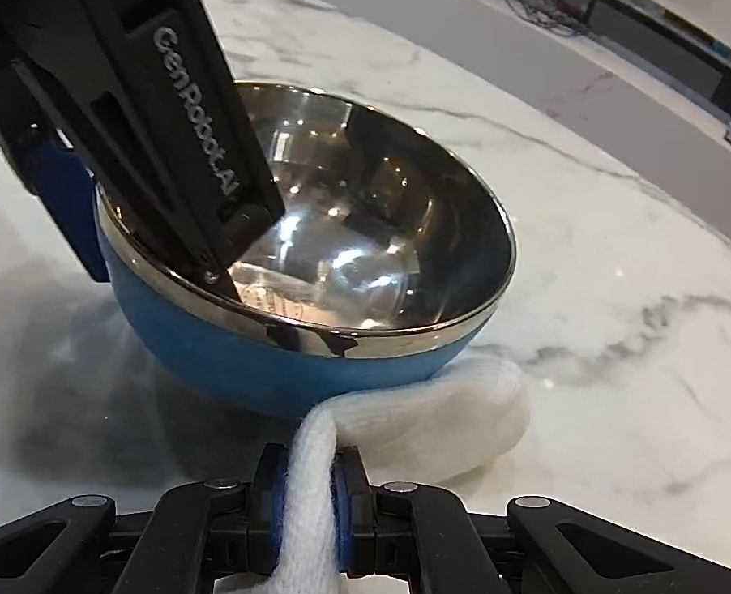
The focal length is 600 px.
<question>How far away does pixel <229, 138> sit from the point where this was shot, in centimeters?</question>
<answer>10.5 cm.</answer>
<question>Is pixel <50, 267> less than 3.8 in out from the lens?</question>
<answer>Nope.</answer>
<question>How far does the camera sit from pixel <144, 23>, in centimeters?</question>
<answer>8.4 cm.</answer>
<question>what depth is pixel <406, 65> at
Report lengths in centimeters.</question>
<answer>49.2 cm.</answer>
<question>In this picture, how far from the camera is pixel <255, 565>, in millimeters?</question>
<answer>90 mm.</answer>
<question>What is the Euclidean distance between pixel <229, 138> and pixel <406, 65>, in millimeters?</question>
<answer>427 mm.</answer>
